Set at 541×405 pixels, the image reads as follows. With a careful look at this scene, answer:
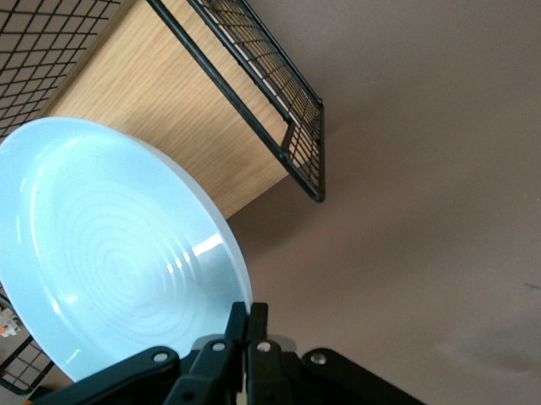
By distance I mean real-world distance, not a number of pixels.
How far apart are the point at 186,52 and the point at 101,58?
0.061 metres

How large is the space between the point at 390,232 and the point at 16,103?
1.349 feet

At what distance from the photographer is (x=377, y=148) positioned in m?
0.388

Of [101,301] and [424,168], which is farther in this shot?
[424,168]

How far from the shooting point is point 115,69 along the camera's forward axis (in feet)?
0.742

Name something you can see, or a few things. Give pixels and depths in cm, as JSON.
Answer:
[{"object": "plate", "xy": [109, 255], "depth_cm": 19.6}, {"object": "wooden floor", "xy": [160, 108], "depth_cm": 23.4}]

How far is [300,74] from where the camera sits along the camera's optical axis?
36.0 centimetres

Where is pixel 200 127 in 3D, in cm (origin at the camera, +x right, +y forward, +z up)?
(-4.9, 23.6, 5.3)

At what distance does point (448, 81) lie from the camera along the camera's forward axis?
345mm

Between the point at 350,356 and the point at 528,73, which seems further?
the point at 350,356

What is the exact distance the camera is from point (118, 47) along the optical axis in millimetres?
219

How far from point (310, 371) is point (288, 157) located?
0.272 ft

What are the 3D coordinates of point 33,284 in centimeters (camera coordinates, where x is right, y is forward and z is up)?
(-15.2, 21.1, -5.2)

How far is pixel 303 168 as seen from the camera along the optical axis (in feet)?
0.540

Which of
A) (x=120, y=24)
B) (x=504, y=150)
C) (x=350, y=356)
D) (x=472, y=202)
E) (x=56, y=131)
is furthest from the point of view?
(x=350, y=356)

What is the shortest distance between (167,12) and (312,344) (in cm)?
54.1

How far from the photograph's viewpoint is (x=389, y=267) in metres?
0.460

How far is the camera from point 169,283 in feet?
0.617
